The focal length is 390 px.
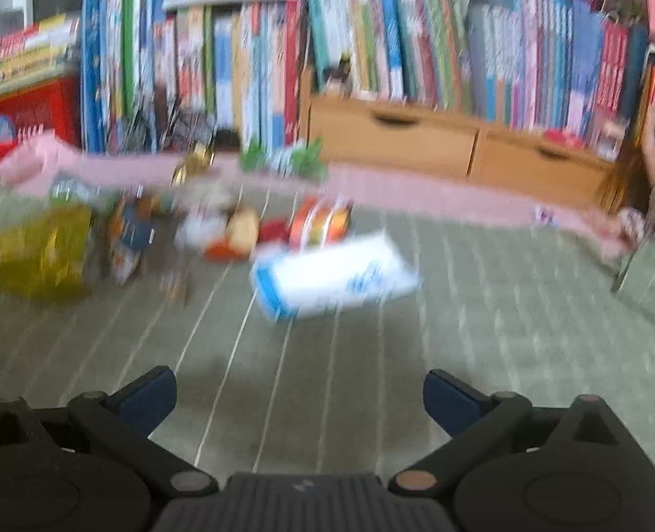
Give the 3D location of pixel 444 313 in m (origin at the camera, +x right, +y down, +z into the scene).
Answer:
(0.084, 0.034, 0.267)

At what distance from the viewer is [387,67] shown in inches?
19.94

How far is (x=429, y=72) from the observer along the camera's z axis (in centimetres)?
50.6

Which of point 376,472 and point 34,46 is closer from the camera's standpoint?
point 376,472

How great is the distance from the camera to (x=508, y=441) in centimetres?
7.2

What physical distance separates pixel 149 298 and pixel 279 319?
3.73 inches

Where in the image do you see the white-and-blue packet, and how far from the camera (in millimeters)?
(335,275), 282 millimeters

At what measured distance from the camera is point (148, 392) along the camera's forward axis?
0.103 meters

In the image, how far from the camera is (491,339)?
0.812ft

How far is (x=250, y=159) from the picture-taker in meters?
0.443

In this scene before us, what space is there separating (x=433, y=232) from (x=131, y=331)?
0.281m

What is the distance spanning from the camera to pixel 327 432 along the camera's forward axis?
184 mm

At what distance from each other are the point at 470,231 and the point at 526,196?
0.195m

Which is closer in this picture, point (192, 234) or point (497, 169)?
point (192, 234)

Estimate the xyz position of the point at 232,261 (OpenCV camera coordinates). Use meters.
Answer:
(-0.075, -0.004, 0.298)

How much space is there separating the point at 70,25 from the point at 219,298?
0.525 m

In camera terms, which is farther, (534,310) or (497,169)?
(497,169)

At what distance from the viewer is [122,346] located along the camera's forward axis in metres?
0.214
